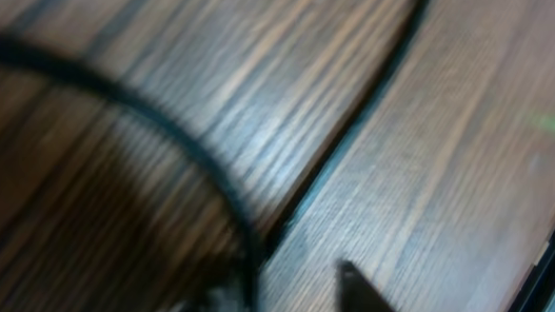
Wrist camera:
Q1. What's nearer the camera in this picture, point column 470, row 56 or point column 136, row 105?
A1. point column 136, row 105

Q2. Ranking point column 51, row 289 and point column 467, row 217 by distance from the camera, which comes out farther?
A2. point column 467, row 217

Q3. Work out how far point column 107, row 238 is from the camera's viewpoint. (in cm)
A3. ~7.8 centimeters

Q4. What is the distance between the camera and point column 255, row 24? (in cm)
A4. ~8.0 centimeters

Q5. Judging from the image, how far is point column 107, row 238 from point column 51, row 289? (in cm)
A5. ~1.5 centimeters

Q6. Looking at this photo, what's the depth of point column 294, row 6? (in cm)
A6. ~8.4 centimeters

